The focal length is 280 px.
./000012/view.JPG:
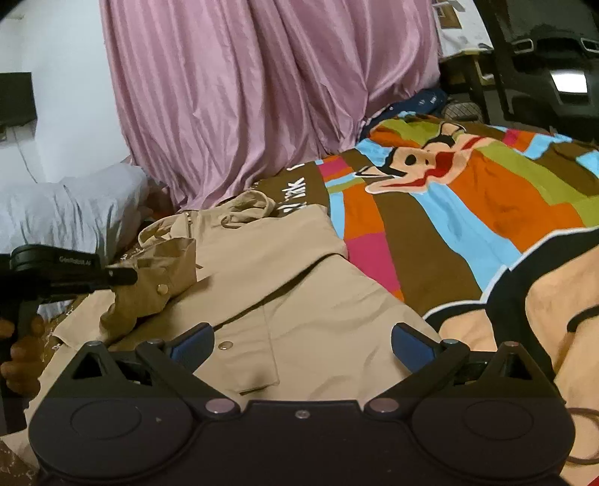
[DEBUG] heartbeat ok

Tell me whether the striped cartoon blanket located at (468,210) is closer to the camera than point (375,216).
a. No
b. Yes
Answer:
b. Yes
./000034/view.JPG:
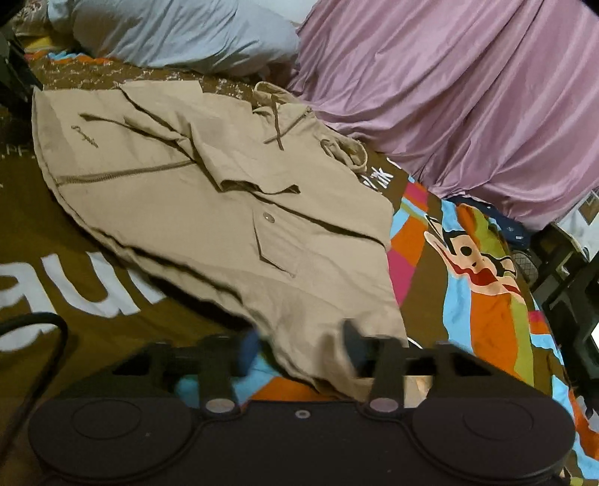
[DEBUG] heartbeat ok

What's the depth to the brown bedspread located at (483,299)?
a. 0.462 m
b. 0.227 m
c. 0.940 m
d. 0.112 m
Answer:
a. 0.462 m
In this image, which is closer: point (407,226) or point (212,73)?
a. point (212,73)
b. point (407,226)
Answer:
b. point (407,226)
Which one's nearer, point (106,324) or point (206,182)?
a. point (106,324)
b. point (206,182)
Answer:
a. point (106,324)
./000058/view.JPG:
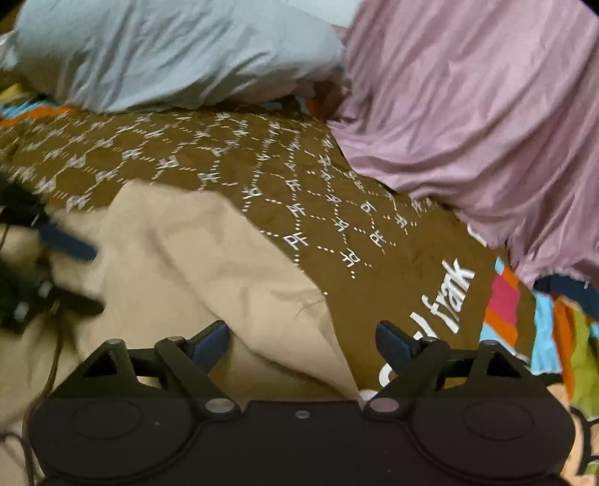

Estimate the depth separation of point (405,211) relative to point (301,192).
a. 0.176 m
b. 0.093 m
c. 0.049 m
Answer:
b. 0.093 m
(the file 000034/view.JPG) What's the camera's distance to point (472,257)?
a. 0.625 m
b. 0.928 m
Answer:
a. 0.625 m
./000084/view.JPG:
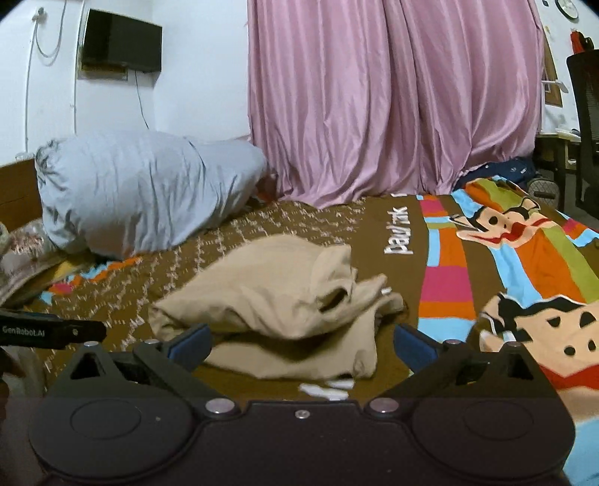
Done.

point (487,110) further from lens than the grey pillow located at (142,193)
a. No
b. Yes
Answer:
b. Yes
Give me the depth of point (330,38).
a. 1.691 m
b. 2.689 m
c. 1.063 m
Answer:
c. 1.063 m
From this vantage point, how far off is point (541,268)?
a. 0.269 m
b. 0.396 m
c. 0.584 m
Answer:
b. 0.396 m
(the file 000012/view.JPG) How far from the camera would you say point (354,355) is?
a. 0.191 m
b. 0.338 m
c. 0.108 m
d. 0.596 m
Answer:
a. 0.191 m
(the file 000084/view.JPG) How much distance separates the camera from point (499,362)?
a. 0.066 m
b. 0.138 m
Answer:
a. 0.066 m
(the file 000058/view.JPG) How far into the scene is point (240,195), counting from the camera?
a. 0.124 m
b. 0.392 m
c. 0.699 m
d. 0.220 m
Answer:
b. 0.392 m
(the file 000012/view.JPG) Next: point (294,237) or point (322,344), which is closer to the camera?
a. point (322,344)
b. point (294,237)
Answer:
a. point (322,344)
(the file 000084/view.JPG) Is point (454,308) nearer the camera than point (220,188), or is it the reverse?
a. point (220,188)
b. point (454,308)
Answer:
b. point (454,308)
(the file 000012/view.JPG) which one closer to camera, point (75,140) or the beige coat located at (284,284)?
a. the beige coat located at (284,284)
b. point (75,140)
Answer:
a. the beige coat located at (284,284)
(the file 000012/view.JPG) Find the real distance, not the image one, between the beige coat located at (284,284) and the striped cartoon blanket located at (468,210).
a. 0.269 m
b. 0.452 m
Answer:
a. 0.269 m
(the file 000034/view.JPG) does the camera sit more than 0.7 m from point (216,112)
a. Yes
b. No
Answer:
b. No
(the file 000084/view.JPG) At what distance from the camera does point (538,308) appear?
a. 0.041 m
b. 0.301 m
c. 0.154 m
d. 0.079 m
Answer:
b. 0.301 m
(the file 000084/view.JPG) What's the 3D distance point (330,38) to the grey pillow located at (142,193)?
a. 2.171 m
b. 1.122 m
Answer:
b. 1.122 m
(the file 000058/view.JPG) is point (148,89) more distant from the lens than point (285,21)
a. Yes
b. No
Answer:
b. No
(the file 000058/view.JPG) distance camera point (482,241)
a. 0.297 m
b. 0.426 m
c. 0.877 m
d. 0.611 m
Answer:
d. 0.611 m
